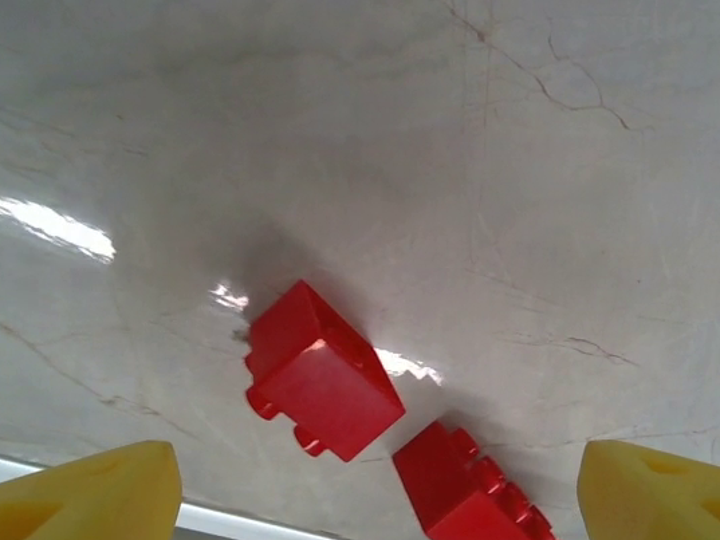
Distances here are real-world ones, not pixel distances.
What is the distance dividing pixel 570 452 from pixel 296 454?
0.096 meters

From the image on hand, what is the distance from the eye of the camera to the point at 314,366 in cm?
11.2

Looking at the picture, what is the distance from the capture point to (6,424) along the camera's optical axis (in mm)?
135

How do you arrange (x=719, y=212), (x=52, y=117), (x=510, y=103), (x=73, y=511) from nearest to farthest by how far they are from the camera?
1. (x=73, y=511)
2. (x=52, y=117)
3. (x=510, y=103)
4. (x=719, y=212)

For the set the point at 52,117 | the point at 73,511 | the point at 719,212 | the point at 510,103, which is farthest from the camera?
the point at 719,212

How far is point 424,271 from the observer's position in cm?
14.6

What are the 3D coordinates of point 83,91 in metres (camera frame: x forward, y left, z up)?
(0.114, 0.060, 0.039)

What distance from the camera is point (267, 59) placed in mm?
120

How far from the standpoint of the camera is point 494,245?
0.148m

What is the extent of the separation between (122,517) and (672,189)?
163 millimetres

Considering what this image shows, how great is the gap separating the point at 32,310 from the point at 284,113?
3.01 inches

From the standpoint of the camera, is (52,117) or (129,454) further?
(52,117)

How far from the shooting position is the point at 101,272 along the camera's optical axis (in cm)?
12.8

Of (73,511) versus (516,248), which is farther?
(516,248)

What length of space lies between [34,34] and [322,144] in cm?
6.4

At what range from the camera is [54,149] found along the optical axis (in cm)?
11.7

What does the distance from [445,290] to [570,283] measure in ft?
0.133

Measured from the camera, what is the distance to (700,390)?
0.187 m

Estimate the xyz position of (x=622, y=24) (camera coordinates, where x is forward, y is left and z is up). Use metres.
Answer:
(0.135, -0.069, 0.065)

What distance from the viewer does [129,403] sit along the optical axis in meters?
0.140

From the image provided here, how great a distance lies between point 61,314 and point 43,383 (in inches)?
0.78

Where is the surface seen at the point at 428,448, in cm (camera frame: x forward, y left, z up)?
(15.7, -2.1, -5.4)
